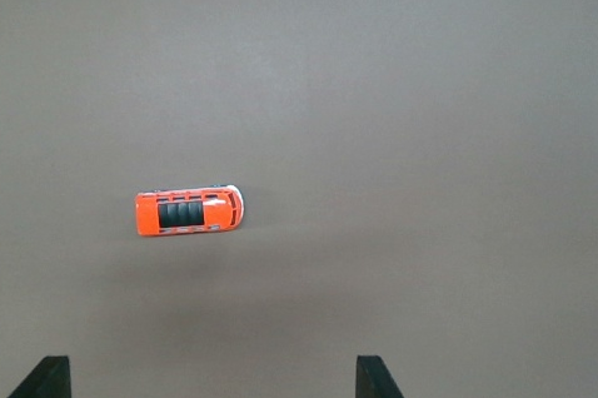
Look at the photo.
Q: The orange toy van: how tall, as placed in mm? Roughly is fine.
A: 43
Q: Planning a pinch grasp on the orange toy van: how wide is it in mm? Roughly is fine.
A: 49
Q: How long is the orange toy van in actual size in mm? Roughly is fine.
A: 118
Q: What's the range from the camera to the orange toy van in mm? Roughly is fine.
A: 543
